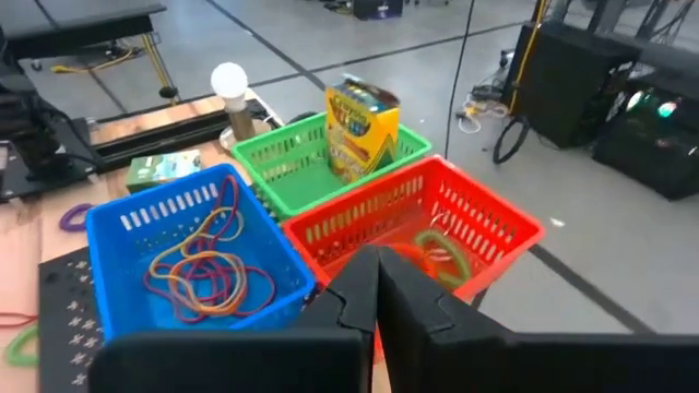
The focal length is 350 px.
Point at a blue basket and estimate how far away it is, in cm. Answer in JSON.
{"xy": [187, 257], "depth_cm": 28.4}
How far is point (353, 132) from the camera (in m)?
0.315
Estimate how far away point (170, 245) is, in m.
0.297
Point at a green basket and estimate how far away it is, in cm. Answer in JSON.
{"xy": [327, 164], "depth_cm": 38.6}
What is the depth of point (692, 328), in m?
1.271
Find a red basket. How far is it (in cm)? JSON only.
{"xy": [438, 218], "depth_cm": 32.0}
